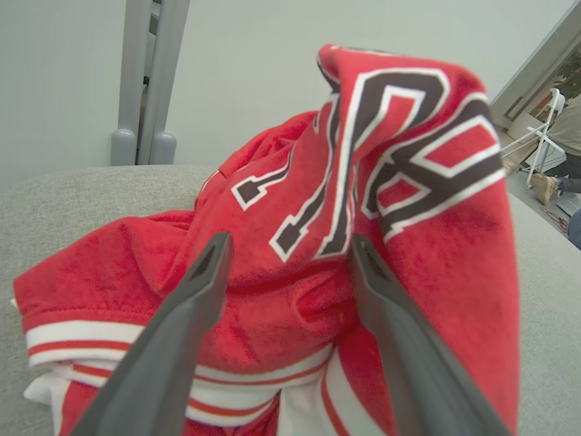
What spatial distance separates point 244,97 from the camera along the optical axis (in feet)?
1.89

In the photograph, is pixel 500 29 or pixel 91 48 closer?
pixel 91 48

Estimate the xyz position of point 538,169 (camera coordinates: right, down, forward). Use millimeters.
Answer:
(2163, -426, 2601)

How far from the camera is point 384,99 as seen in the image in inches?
3.34

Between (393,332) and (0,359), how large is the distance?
20.9 cm

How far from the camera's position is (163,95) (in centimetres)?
50.4

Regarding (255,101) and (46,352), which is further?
(255,101)

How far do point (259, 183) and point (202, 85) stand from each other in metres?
0.49

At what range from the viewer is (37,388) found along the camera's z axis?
13.1 cm

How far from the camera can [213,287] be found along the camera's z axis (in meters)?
0.08

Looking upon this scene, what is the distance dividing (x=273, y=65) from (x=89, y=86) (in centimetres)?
31.3

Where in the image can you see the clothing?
(376, 200)

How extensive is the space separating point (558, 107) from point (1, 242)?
10.727 feet

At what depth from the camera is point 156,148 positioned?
56.0cm

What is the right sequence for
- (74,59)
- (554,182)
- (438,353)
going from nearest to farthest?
(438,353), (74,59), (554,182)

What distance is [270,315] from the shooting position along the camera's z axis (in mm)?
100

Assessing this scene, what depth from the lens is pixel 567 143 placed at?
7.503 ft

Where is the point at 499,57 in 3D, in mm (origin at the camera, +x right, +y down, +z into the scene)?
(571, -439, 805)
